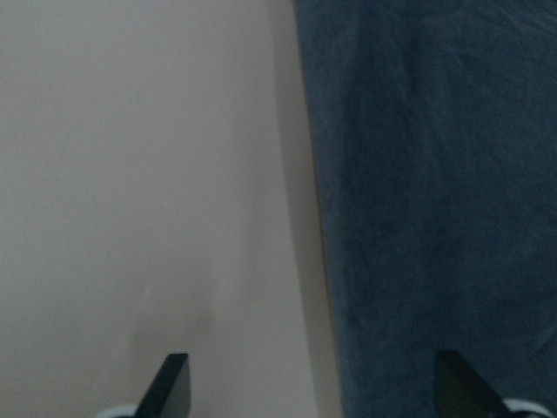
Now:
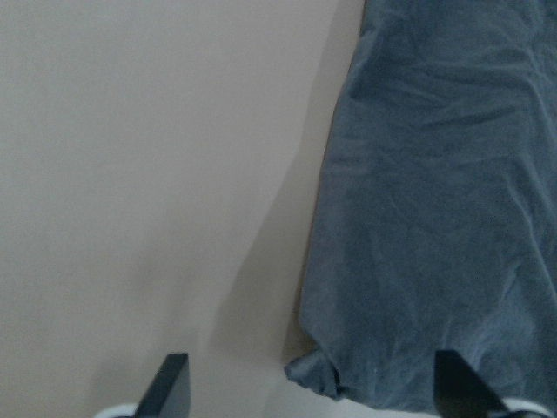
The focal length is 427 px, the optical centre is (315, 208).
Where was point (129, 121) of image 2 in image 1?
out of view
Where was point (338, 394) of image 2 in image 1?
out of view
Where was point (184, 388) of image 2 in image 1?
on the gripper
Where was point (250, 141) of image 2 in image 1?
out of view
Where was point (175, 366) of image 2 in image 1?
on the gripper
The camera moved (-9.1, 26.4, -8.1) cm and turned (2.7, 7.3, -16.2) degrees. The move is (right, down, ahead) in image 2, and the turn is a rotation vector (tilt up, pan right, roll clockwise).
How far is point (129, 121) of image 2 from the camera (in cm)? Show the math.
Match in image 1: out of view, so can't triangulate
Depth ≈ 18.9 cm
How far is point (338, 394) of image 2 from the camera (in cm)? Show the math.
Match in image 1: out of view, so can't triangulate
Depth ≈ 20.2 cm
